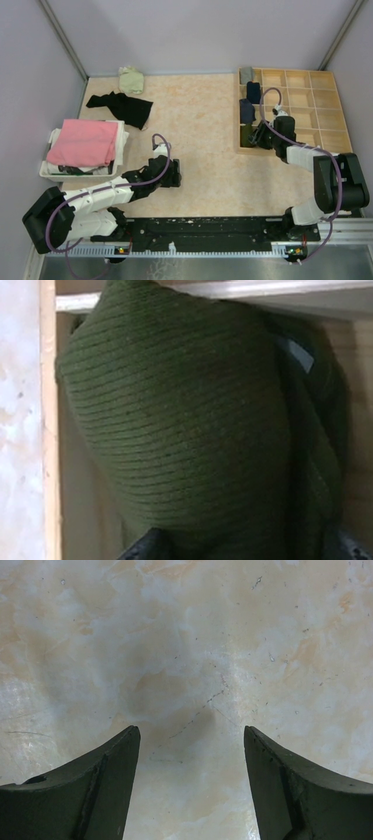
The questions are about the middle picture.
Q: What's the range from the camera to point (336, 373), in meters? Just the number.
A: 0.156
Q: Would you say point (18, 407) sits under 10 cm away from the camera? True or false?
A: false
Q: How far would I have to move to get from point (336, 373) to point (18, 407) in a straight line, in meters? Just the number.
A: 0.136
